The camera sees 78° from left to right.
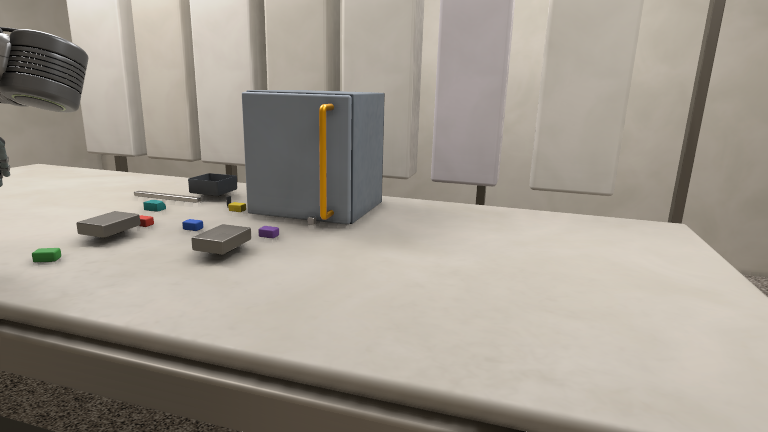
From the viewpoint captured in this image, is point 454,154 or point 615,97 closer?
point 615,97

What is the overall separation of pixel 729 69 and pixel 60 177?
3.830 metres

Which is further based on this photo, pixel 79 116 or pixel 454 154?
pixel 79 116

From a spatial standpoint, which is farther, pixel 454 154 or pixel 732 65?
pixel 732 65

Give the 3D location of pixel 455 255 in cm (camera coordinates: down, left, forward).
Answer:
(10.4, -18.8, 125.5)

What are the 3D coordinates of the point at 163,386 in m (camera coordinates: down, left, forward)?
(0.287, 0.371, 0.805)

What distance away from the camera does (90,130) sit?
269.6cm

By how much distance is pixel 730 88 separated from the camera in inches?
121.33

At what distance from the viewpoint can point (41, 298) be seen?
3.113ft

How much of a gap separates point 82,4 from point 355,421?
9.045 ft

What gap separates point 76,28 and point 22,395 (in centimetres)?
185.1

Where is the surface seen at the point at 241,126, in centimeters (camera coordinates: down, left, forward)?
(-45.2, 71.9, 241.3)

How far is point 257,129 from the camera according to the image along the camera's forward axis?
1.486 m

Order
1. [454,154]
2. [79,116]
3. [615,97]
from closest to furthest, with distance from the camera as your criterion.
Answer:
1. [615,97]
2. [454,154]
3. [79,116]

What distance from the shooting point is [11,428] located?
1313 millimetres

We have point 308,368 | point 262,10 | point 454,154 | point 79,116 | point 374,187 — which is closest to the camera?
point 308,368

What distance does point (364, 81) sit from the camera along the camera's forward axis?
2.174 metres

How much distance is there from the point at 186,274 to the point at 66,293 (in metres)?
0.229

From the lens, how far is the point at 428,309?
0.947 meters

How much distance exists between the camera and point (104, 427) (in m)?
1.708

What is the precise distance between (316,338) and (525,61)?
308.8 cm

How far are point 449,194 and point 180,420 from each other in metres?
2.567

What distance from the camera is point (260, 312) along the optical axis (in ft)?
3.006
